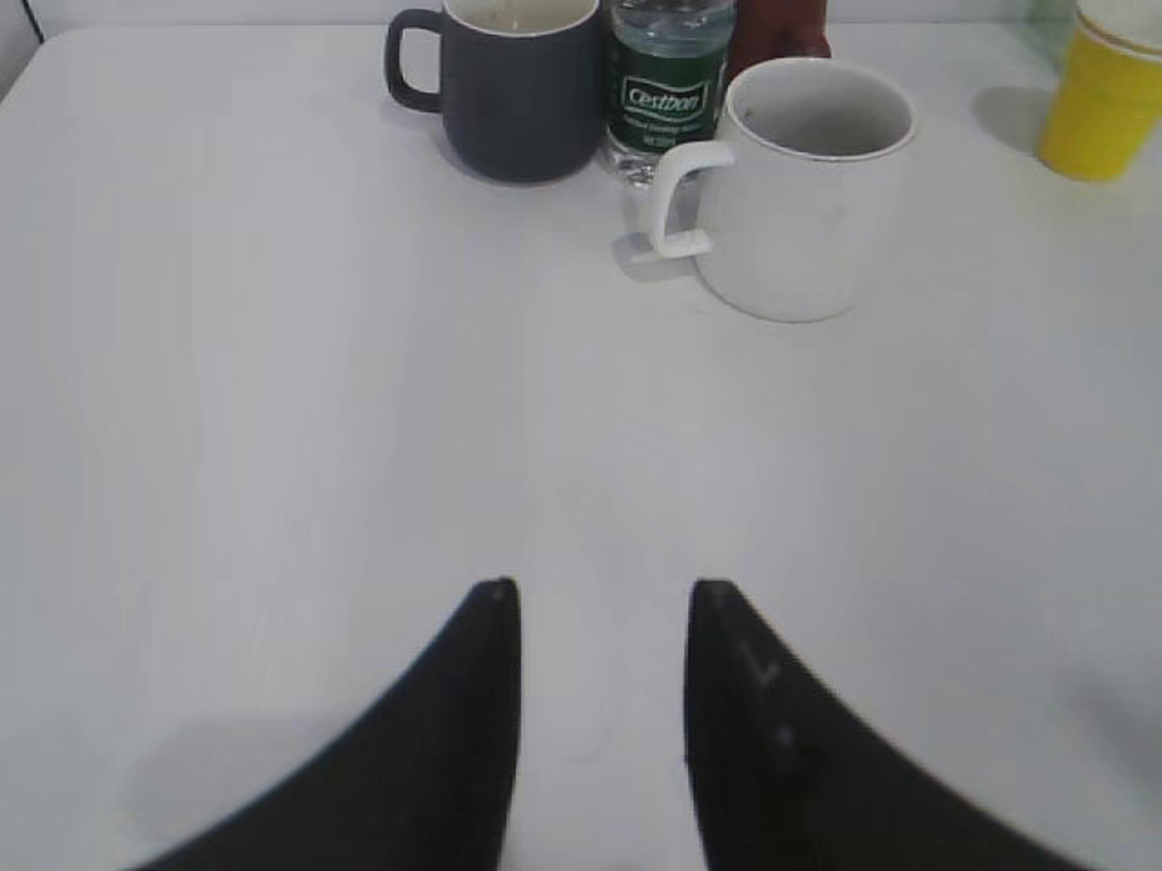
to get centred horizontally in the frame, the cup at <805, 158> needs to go left.
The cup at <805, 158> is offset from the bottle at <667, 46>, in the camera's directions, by 1.9 inches right, 2.8 inches down and 2.5 inches back.
